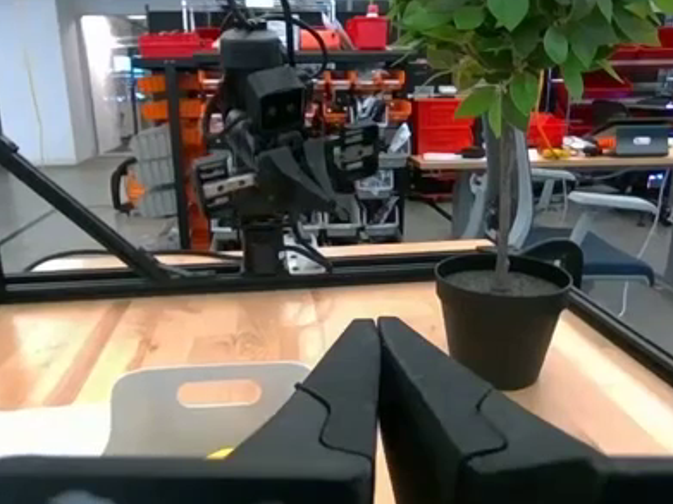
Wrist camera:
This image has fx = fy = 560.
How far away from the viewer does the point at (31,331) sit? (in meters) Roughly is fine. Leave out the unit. 0.62
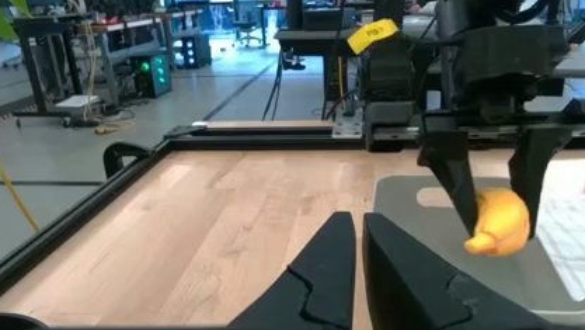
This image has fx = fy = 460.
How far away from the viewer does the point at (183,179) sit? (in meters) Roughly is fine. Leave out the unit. 0.67
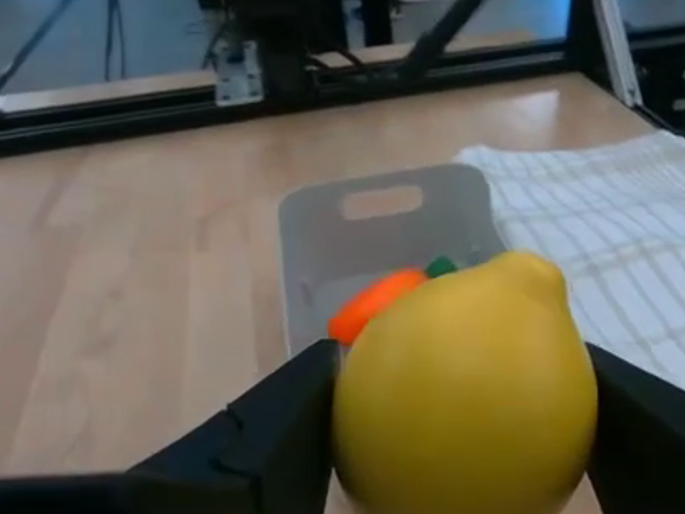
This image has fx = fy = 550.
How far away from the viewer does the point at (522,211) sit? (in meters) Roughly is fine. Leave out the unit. 0.41
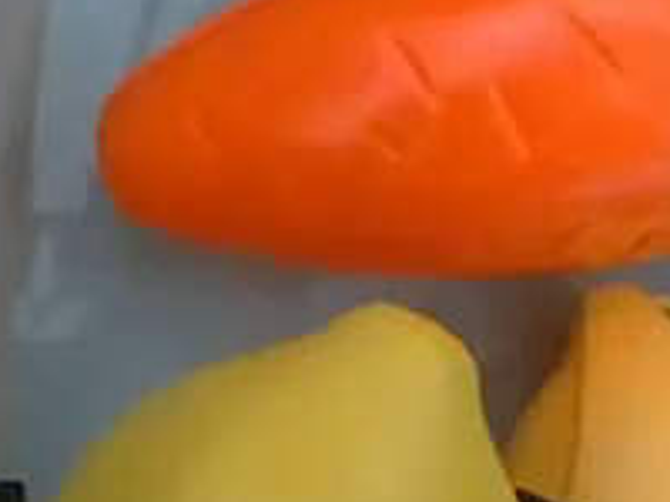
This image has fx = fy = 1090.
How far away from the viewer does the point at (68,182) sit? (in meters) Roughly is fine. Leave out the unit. 0.13
